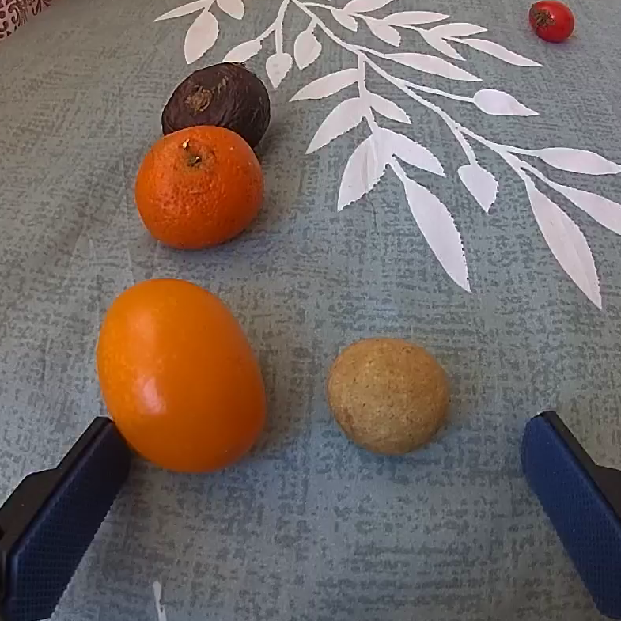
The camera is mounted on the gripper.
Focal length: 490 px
Question: If the camera's far clipping plane were pulled steadily inward, which of the orange at pixel column 180, row 380 or the dark brown fruit at pixel column 220, row 94 would get clipped first?
Answer: the dark brown fruit

Question: In a depth visualization where nearer surfaces are drawn brighter, which would appear darker, the orange at pixel column 180, row 380 or the dark brown fruit at pixel column 220, row 94?
Answer: the dark brown fruit

Question: If you cut the photo vertically between the small greenish-brown fruit at pixel column 388, row 390 and the dark brown fruit at pixel column 220, row 94, would the dark brown fruit at pixel column 220, row 94 be on the right-hand piece?
Answer: no

Question: Placing cropped thumbnails of the small greenish-brown fruit at pixel column 388, row 390 and the dark brown fruit at pixel column 220, row 94 side by side in their original left-to-right order, which would be at the right end, the dark brown fruit at pixel column 220, row 94 or the small greenish-brown fruit at pixel column 388, row 390?
Answer: the small greenish-brown fruit

